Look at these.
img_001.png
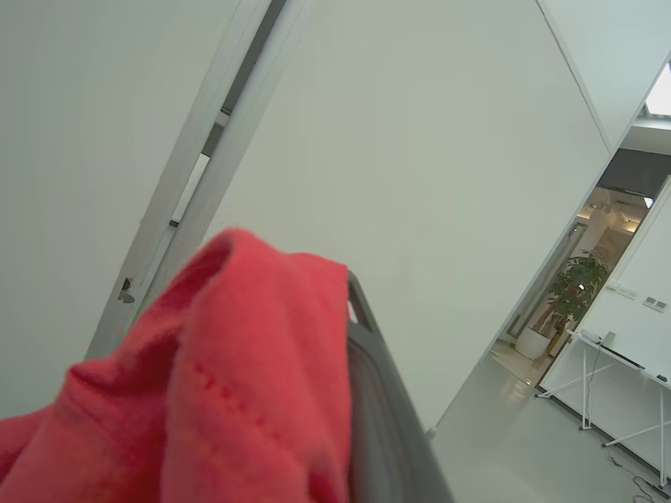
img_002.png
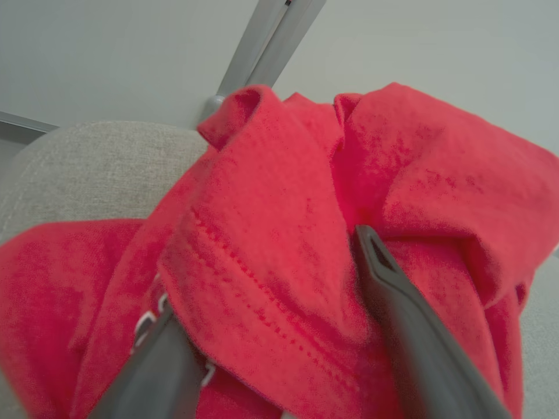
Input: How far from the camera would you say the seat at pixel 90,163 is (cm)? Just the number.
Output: 16.4
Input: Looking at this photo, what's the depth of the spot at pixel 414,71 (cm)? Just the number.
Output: 48.3
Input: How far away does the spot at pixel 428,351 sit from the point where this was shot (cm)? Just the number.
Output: 6.0
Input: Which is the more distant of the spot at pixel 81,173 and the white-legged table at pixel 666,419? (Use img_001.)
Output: white-legged table at pixel 666,419
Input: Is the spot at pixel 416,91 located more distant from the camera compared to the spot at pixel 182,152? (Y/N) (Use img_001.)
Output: Y
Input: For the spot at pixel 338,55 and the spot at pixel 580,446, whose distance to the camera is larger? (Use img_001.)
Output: spot at pixel 580,446
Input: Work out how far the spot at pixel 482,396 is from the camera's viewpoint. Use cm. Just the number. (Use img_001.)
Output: 273.3
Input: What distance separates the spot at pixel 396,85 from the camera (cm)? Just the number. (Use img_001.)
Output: 56.2
